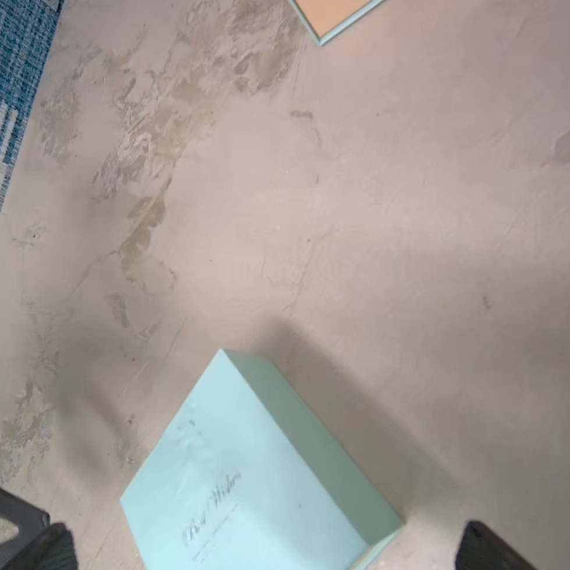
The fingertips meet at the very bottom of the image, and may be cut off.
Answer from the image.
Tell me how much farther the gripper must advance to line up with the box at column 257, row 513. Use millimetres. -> About 41 millimetres
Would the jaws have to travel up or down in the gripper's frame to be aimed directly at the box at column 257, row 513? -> Down
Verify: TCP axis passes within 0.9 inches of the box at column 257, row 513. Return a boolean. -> False
